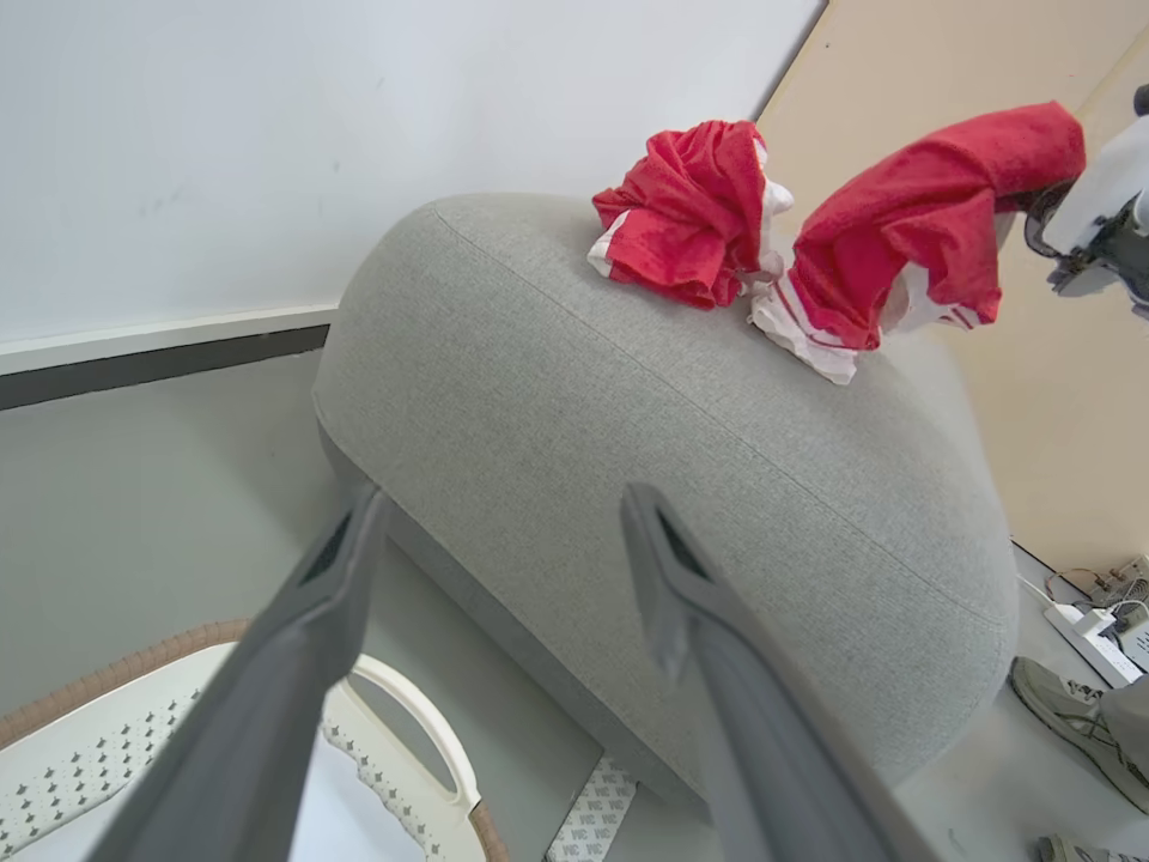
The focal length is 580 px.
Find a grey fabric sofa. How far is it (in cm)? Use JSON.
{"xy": [681, 454], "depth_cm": 37.7}
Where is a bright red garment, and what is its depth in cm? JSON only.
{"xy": [919, 229], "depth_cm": 34.7}
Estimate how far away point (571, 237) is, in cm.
46.1
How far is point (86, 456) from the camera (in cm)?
54.1
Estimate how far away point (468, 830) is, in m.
0.307
